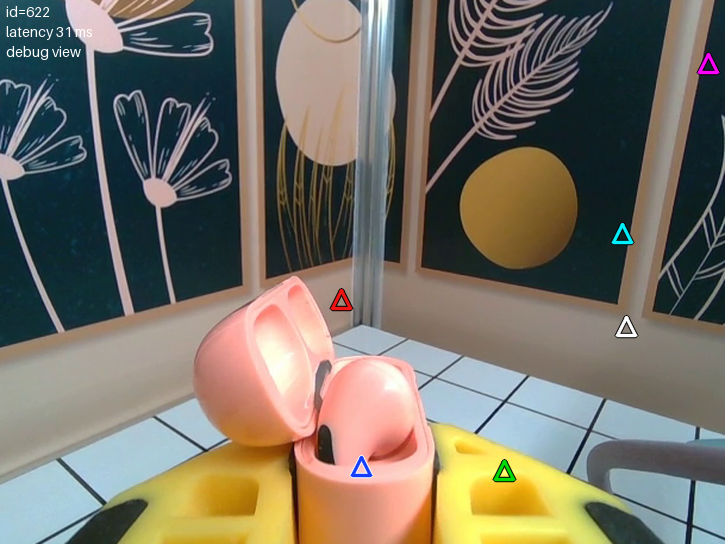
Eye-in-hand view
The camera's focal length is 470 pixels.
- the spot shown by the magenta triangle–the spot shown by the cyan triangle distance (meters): 0.212
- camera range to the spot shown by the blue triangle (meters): 0.069
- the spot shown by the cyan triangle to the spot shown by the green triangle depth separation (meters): 0.554
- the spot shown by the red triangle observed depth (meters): 0.846
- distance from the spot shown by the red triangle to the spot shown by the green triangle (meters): 0.779
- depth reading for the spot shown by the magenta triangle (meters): 0.540
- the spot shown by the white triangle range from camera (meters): 0.638
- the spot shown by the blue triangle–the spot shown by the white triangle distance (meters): 0.675
